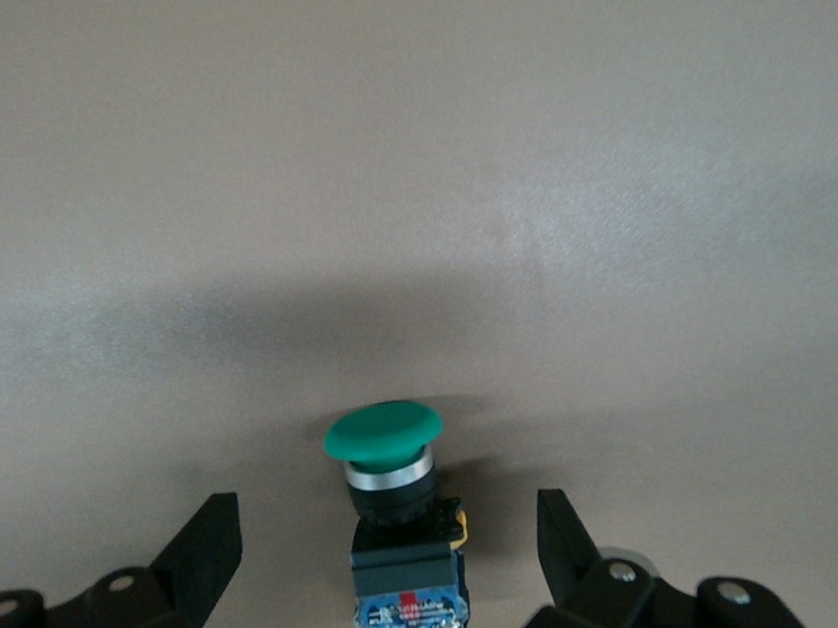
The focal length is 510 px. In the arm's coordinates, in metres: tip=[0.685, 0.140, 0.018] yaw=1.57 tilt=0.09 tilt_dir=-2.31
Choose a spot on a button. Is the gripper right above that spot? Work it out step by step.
Button: pixel (382, 440)
Going straight down, the gripper lands at: (388, 500)
Gap right in the picture ~ -0.002 m
Gap up in the picture ~ 0.020 m
Picture right, in the arm's axes = (cos(yaw), sin(yaw)) = (cos(1.57), sin(1.57)) = (0.001, 1.000)
Picture up, in the arm's axes = (-sin(yaw), cos(yaw)) = (-1.000, 0.001)
Move = gap right * picture right + gap up * picture up = -0.002 * (0.001, 1.000) + 0.020 * (-1.000, 0.001) = (-0.020, -0.002) m
New position = tip + move = (0.685, 0.140) + (-0.020, -0.002) = (0.665, 0.138) m
Distance to move = sqrt((-0.020)**2 + (-0.002)**2) = 0.02010 m
Lined up (within 0.02 m)? 0.02010 >= 0.02, so no
